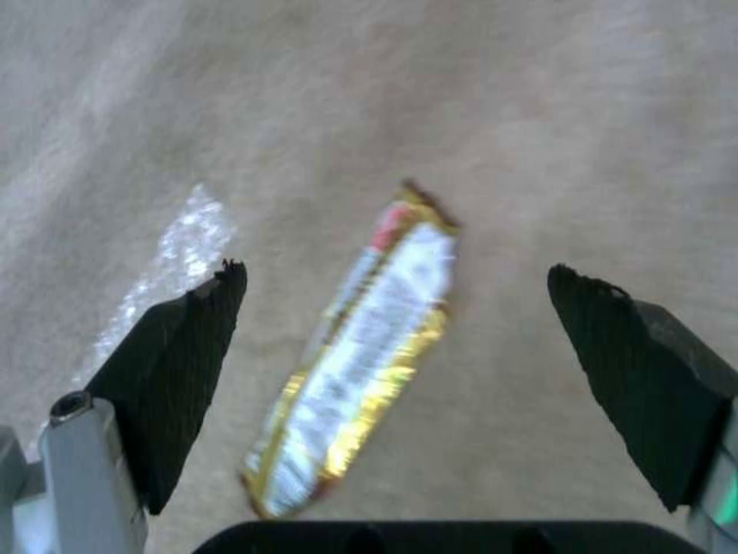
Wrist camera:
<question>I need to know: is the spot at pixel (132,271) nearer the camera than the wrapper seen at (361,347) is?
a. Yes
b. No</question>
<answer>b</answer>
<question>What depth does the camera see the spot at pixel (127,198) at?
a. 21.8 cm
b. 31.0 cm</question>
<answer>b</answer>
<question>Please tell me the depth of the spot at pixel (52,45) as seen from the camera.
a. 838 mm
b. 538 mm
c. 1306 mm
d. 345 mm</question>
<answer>d</answer>
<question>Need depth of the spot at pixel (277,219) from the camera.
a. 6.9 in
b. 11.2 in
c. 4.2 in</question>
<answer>b</answer>
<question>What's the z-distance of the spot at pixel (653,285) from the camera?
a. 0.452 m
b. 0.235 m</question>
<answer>b</answer>
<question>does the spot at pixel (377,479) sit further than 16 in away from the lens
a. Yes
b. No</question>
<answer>b</answer>
